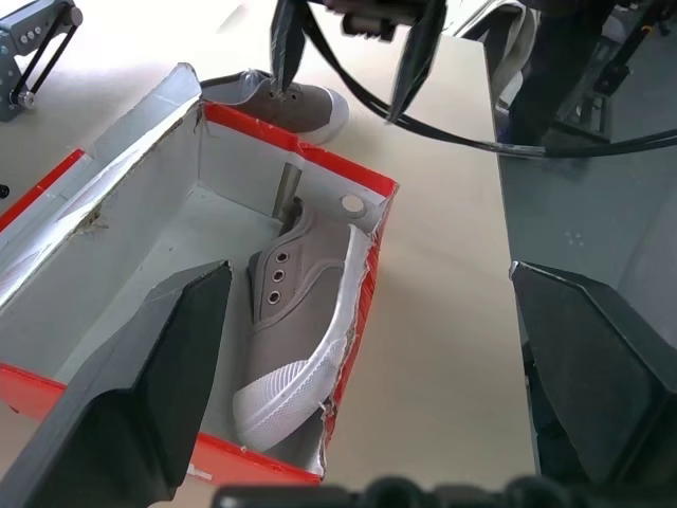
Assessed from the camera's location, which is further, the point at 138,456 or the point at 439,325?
the point at 439,325

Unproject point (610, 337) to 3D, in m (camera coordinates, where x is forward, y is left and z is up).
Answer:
(0.068, -0.045, -0.013)

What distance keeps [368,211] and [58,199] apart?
0.607 feet

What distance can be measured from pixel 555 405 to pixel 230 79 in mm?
355

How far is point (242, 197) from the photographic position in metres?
0.326

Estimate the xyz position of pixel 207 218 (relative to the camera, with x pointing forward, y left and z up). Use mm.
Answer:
(321, 101, 28)

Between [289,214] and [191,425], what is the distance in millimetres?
255

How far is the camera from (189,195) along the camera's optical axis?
12.60 inches

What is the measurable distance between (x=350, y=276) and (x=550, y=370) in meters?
0.158

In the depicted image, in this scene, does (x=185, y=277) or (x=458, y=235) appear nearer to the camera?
(x=185, y=277)

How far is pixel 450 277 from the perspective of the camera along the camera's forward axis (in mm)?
339

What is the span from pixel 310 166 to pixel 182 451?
0.236 m

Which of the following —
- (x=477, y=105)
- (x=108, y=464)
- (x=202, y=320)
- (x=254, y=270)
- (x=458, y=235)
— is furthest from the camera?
(x=477, y=105)

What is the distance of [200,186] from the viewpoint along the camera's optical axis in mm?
326

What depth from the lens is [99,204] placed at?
0.699ft

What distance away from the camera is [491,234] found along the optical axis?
1.245 feet

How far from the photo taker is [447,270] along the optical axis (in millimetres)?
343

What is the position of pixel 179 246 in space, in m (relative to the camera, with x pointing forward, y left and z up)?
(0.301, 0.115, 0.007)

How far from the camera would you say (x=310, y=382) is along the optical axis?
0.652ft

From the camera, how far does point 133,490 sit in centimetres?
6.5

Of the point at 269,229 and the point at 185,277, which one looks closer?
the point at 185,277

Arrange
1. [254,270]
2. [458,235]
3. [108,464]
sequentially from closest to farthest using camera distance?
[108,464], [254,270], [458,235]

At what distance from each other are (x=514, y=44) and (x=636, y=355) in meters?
0.834
